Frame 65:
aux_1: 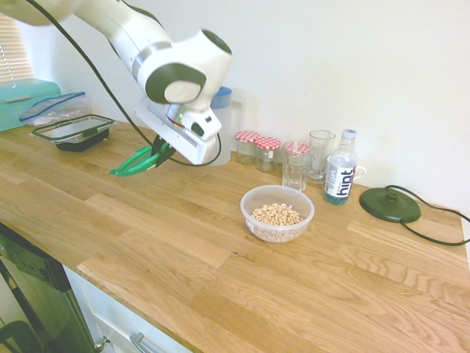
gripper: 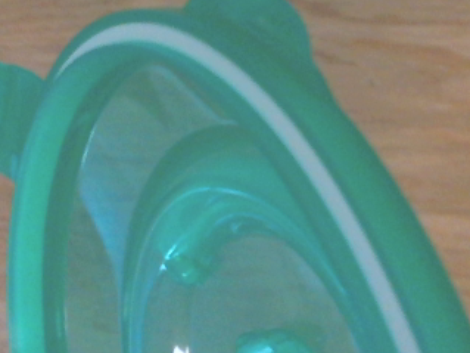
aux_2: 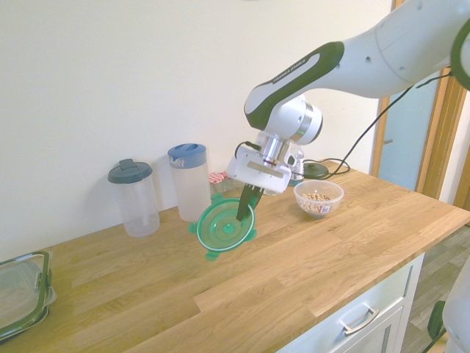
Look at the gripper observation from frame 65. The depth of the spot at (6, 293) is 0.351 meters.
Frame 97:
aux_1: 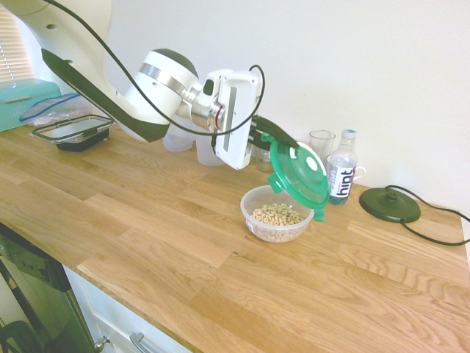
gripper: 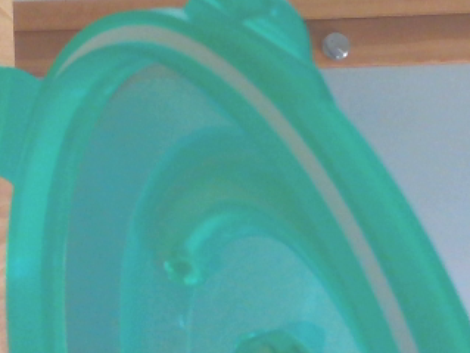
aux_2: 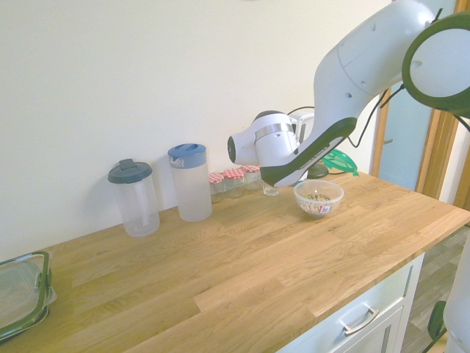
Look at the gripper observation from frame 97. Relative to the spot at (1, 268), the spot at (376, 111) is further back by 1.894 meters.
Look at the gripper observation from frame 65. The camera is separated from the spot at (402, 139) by 0.253 meters.
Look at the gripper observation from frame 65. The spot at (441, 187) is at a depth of 0.247 meters.
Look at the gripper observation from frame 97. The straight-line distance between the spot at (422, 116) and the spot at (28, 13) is 1.088 meters.
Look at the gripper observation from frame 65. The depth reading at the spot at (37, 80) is 0.341 meters.
